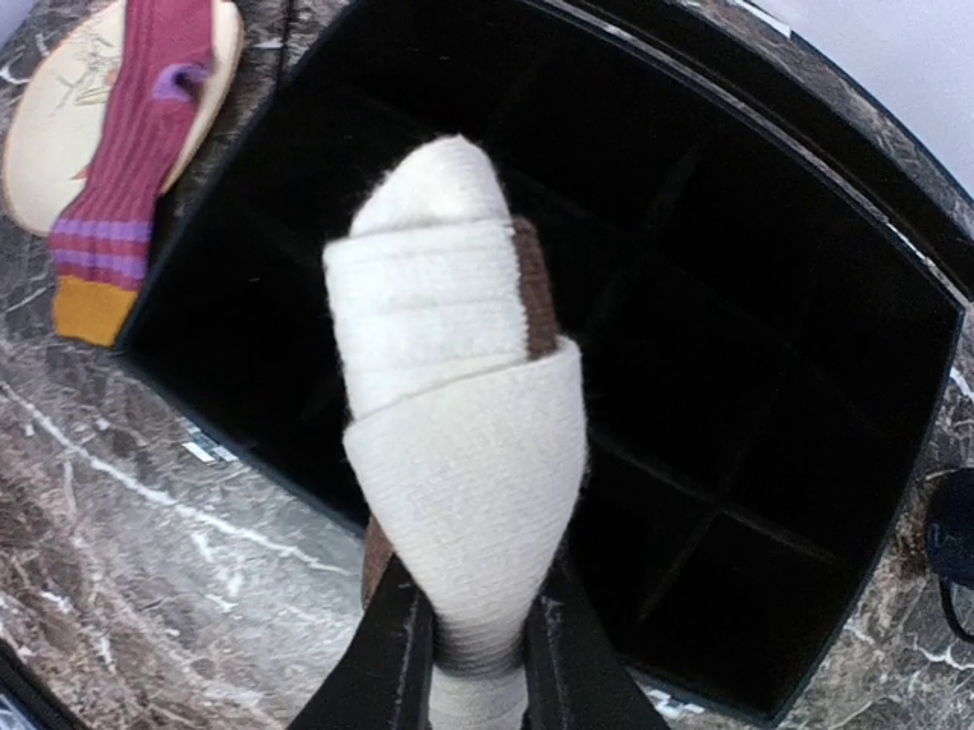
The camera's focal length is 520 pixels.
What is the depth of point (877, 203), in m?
0.192
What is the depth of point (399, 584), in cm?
6.1
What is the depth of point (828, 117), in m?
0.180
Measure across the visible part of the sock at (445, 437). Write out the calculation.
True span ≈ 3.2 cm
Endpoints: (346, 449), (583, 422)
Span in pixels = sqrt((583 - 346)^2 + (449 - 422)^2) = 239 px
